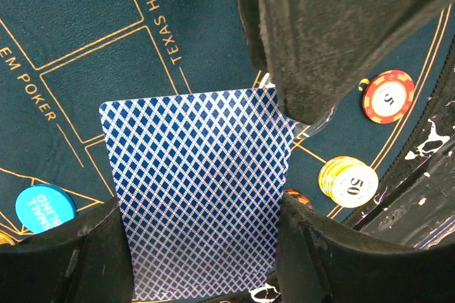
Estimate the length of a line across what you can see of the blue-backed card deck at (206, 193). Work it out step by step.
True span ≈ 6.4 cm
Opposite edges: (119, 202), (282, 186)
Apparent span = √((282 - 119)² + (202 - 186)²) = 164 px
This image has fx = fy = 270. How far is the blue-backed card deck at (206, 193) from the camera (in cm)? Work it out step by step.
Depth = focal length × true span / apparent span = 270 × 6.4 / 164 = 10.5 cm
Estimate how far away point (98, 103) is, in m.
0.212
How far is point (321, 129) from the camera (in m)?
0.228
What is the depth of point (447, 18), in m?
0.204
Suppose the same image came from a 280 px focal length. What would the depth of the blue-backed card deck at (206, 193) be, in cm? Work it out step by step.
Depth = focal length × true span / apparent span = 280 × 6.4 / 164 = 10.9 cm
